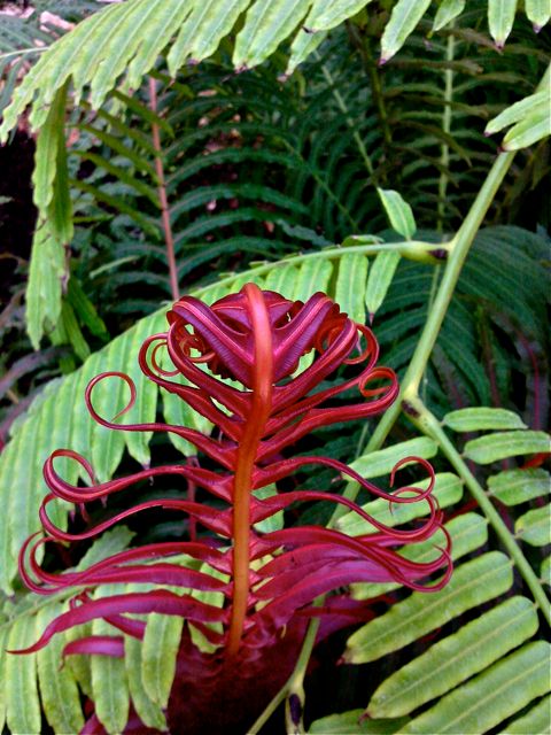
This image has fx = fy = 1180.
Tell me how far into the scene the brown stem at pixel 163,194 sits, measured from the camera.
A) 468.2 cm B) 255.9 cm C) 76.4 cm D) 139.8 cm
C) 76.4 cm
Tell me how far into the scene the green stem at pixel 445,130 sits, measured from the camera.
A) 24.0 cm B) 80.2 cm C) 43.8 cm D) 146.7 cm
B) 80.2 cm
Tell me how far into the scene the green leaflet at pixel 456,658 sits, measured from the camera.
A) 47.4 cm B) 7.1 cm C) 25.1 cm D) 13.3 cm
A) 47.4 cm
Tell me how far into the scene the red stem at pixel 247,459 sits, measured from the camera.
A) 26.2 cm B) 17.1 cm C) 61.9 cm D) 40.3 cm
D) 40.3 cm
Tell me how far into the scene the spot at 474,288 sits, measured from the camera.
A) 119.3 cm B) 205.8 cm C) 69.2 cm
C) 69.2 cm
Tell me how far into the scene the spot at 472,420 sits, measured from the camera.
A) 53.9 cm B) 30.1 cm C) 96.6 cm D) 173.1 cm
A) 53.9 cm
